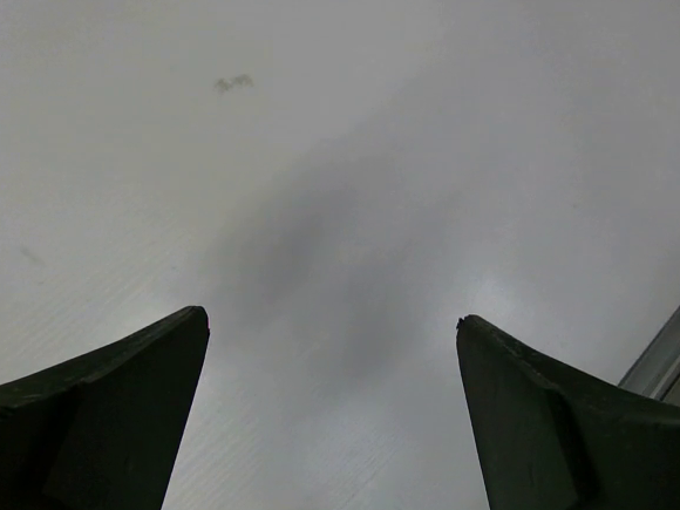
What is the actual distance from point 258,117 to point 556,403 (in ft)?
0.975

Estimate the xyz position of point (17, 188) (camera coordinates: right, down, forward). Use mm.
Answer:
(-204, -42, 292)

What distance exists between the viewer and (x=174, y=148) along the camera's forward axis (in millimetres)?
316

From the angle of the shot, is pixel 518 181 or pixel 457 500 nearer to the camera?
pixel 457 500

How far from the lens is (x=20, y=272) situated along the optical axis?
0.289 metres

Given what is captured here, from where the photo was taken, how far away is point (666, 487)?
2.09 inches

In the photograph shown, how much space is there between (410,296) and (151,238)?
0.187 meters

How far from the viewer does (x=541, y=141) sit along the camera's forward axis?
0.381 meters

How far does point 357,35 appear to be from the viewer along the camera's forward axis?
0.352 metres

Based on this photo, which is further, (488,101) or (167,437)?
(488,101)

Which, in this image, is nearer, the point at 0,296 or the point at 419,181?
the point at 0,296

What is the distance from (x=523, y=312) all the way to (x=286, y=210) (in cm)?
20.4

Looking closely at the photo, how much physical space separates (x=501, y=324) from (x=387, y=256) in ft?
0.354

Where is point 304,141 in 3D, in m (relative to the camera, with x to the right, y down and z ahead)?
(-0.026, -0.082, 0.336)

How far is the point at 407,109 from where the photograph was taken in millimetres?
356

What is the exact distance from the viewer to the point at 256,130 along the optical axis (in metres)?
0.329

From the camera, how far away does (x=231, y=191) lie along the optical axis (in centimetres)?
32.2

